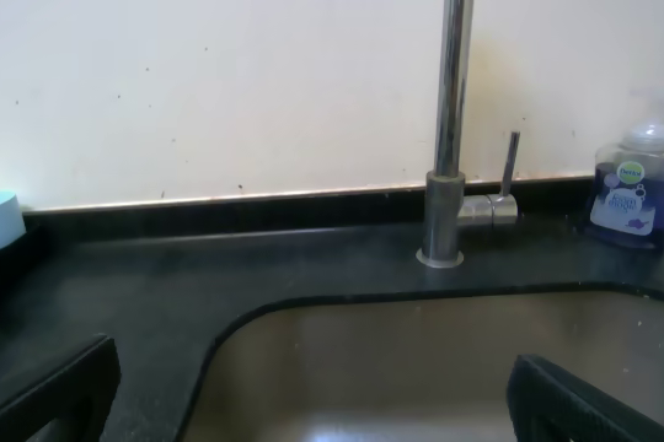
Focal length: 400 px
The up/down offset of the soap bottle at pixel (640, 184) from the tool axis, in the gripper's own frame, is 0.076 m down.
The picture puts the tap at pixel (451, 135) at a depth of 0.368 m.
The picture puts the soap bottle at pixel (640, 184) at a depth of 0.395 m.
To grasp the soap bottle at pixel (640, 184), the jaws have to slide right.
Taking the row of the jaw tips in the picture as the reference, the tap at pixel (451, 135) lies above it.
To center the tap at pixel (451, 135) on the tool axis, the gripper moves 0.121 m right and 0.026 m down.
